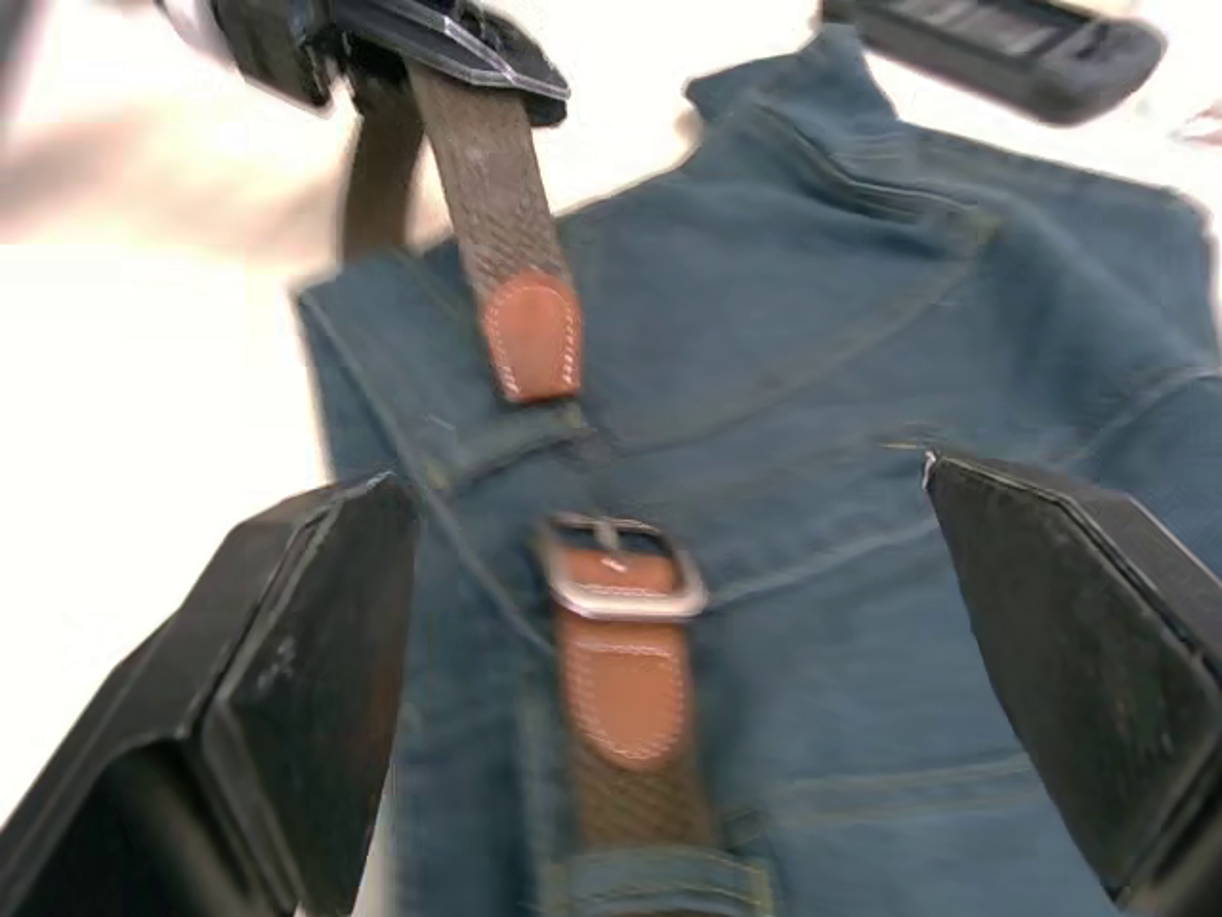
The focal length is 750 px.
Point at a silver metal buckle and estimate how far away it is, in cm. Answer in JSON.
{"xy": [596, 602], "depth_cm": 17.7}
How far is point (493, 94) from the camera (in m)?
0.227
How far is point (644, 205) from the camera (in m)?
0.329
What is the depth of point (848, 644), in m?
0.202
